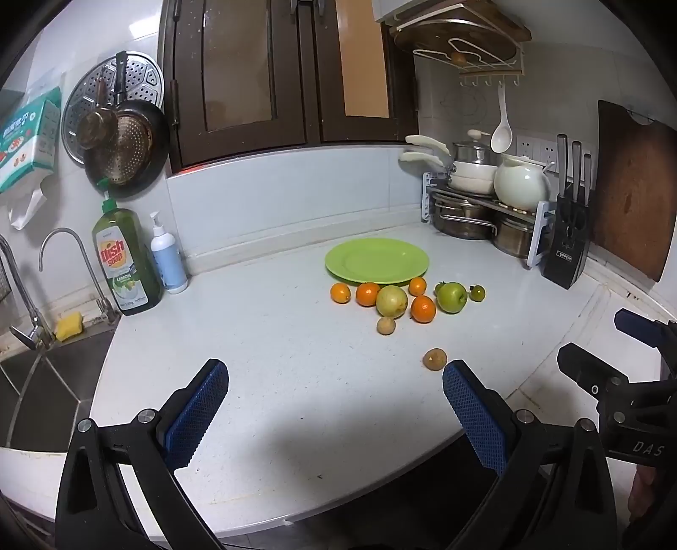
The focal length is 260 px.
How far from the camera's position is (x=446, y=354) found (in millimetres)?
301

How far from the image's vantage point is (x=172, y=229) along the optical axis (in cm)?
52.1

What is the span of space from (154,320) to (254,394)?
304 millimetres

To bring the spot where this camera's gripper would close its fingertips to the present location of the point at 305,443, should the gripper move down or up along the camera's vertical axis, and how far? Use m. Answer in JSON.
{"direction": "down", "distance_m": 0.124}

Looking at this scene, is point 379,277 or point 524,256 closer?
point 379,277

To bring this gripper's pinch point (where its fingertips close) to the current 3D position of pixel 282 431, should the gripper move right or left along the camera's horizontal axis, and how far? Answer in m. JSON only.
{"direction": "left", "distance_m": 0.057}

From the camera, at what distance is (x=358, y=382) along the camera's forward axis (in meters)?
0.296

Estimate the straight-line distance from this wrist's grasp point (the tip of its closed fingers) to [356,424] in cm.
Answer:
16.0

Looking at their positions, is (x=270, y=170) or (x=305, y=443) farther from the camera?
(x=270, y=170)

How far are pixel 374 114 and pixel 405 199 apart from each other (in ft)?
0.965

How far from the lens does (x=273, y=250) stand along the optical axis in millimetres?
651

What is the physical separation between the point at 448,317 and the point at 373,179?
1.553 feet

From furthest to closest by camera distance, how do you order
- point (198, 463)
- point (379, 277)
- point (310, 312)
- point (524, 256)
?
point (524, 256), point (379, 277), point (310, 312), point (198, 463)

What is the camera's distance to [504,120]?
490mm

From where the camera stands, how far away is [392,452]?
214 mm

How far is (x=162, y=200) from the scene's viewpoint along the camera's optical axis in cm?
47.9

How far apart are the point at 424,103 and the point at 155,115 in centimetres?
77.8

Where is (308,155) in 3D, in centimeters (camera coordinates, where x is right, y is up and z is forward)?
(-6.9, 32.8, 58.9)

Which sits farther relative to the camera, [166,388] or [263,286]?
[263,286]

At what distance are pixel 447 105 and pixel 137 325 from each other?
3.355ft

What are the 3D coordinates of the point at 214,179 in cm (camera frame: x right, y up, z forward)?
(-28.2, 25.0, 51.9)

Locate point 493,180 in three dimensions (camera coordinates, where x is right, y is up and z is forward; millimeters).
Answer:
(434, 296, 578)

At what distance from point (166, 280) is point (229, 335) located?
243 millimetres

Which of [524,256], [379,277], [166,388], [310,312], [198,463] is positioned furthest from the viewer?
[524,256]

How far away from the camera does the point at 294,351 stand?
1.147 ft

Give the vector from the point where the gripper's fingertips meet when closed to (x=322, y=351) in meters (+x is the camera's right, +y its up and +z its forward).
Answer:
(-0.018, -0.053, 0.216)

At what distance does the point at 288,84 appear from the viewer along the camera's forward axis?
0.527m
